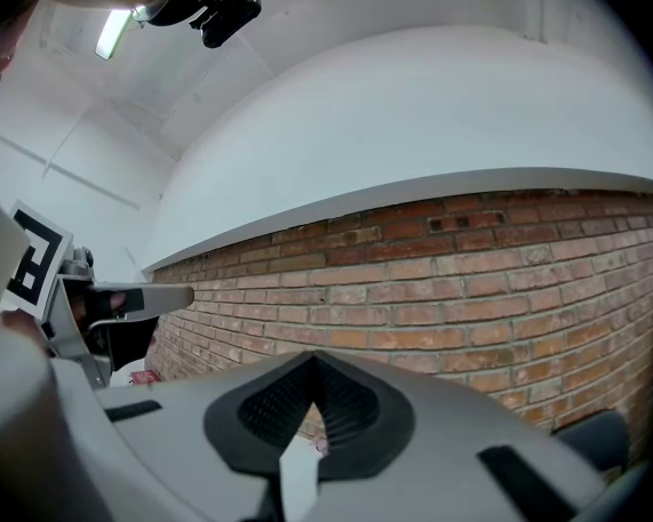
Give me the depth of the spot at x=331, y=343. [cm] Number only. 44.5
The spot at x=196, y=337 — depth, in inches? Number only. 27.6
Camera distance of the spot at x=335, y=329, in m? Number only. 0.452
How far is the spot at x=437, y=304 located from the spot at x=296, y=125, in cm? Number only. 78.7
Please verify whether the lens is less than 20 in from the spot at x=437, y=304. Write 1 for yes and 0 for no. 1
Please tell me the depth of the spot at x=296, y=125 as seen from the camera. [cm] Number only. 59.0
